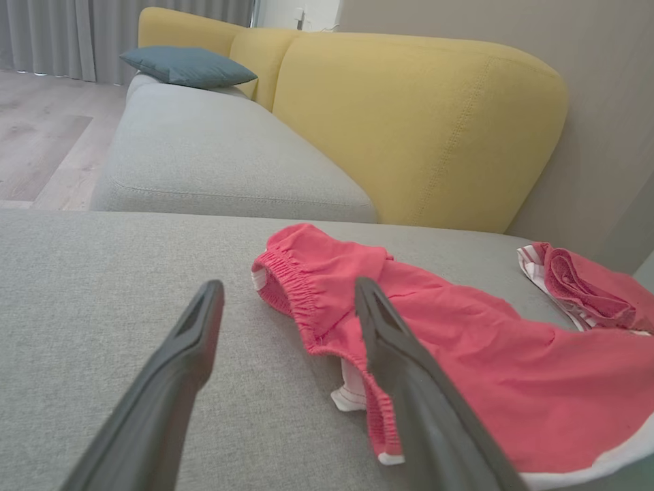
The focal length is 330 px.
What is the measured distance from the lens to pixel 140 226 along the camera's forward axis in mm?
352

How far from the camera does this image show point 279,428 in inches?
7.48

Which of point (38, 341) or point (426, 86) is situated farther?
point (426, 86)

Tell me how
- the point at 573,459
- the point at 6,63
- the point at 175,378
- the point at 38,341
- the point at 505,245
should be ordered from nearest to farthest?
the point at 175,378, the point at 38,341, the point at 573,459, the point at 505,245, the point at 6,63

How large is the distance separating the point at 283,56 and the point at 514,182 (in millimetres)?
1192

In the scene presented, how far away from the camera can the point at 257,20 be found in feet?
9.929

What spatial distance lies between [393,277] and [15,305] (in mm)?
286

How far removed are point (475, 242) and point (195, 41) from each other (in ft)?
8.562

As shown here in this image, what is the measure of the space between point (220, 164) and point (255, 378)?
0.506m

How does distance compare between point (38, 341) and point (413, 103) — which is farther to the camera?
point (413, 103)

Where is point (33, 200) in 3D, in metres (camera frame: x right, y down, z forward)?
(-0.945, -0.150, 0.960)

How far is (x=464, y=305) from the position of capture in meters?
0.271

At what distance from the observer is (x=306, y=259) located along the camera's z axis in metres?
0.255

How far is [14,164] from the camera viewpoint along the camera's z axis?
1133mm

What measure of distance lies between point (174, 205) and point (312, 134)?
71.4cm

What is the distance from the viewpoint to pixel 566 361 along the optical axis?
10.61 inches

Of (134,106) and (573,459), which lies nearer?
(573,459)

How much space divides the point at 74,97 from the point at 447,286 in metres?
2.919

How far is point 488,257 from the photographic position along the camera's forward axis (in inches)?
19.78

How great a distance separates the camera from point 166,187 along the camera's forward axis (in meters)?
0.536

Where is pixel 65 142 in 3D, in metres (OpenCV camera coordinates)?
(-1.235, -0.496, 1.441)

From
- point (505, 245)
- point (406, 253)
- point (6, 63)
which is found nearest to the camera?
point (406, 253)

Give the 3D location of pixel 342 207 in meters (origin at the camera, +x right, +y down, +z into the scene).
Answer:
(0.030, -0.077, 0.693)
